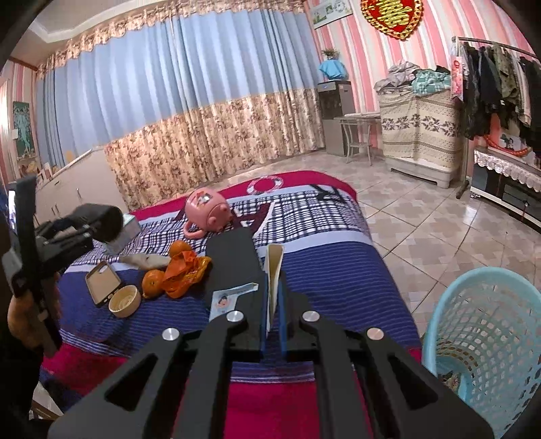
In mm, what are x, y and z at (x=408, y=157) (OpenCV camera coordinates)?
(1238, -576, 1521)

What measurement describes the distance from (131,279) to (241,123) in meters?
2.441

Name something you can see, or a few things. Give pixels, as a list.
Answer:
- thin card [274, 267]
- blue basket [487, 324]

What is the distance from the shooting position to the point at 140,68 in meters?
1.508

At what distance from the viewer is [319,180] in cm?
47.1

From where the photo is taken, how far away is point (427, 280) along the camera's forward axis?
27.40 inches

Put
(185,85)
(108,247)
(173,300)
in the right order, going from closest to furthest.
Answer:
1. (173,300)
2. (108,247)
3. (185,85)

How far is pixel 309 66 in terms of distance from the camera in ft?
7.564

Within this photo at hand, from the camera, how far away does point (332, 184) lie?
47.1 centimetres

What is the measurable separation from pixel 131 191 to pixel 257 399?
2.561 metres

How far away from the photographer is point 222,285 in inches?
9.68

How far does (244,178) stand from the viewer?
2.449 metres

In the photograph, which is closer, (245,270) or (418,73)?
(245,270)

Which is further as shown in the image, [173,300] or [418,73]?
[418,73]

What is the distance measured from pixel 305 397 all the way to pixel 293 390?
12 millimetres

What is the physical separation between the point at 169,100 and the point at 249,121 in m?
1.026

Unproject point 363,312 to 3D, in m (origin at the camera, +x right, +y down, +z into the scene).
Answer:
(0.096, 0.094, 0.187)

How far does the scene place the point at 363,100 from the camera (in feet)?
7.024
